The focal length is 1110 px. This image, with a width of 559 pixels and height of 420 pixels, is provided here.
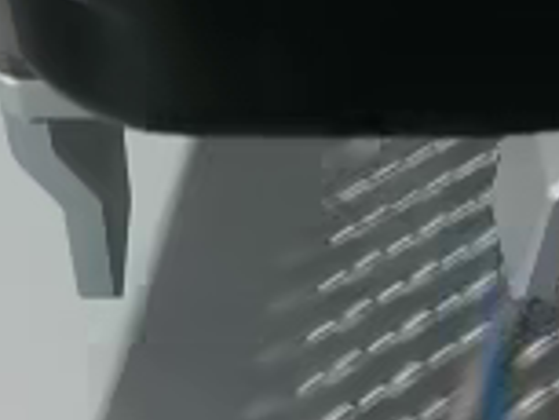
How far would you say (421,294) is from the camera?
1.257 ft

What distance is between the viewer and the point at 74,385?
35.6cm

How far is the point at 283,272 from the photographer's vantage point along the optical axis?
1.265 feet

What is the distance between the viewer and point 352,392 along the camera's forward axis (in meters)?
0.360

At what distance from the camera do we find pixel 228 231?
0.394 m

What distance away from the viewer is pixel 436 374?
36.5 cm

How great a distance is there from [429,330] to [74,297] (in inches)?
4.75

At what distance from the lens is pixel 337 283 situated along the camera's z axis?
38.4 centimetres

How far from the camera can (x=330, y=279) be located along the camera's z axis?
0.385 m

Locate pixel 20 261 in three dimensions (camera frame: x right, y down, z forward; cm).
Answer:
(-9.1, 1.8, 38.4)

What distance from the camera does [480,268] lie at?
1.280 ft

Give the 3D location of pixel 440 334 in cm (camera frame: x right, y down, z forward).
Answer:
(5.4, 4.2, 37.4)

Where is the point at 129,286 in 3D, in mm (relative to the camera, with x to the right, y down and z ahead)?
(-51, 26, 378)

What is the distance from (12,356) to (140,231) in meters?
0.064

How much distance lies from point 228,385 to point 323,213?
0.077 meters

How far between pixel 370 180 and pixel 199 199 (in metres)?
0.064
